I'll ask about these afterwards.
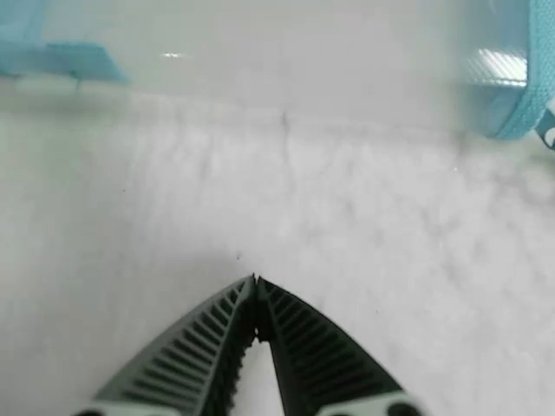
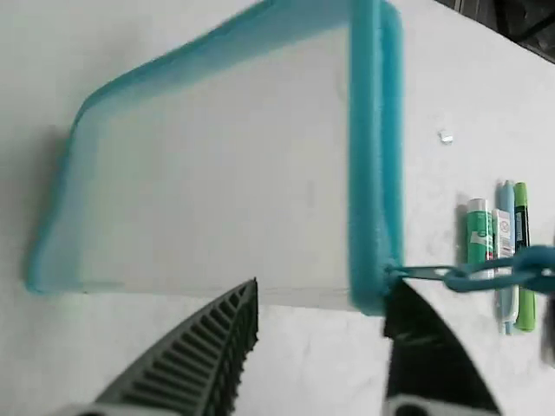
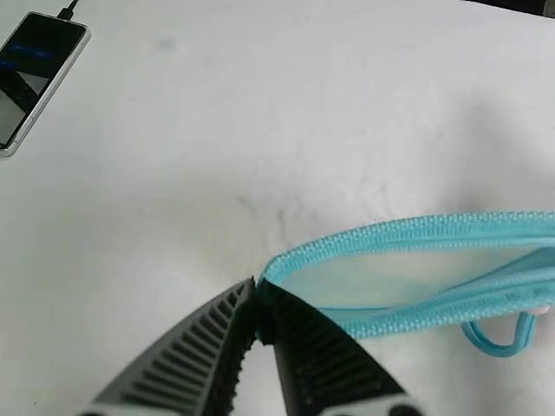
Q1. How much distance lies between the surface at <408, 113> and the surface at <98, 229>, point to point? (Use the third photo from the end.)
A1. 14cm

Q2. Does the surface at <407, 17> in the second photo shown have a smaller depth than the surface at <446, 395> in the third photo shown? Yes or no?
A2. no

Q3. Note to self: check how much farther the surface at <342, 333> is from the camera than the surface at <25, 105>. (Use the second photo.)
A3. 4cm

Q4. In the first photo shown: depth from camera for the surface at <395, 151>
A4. 16cm

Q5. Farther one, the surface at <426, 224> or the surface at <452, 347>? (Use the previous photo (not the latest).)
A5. the surface at <426, 224>

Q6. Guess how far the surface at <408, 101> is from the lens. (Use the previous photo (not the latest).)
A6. 31cm

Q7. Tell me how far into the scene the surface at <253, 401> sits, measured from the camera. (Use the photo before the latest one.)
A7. 26cm

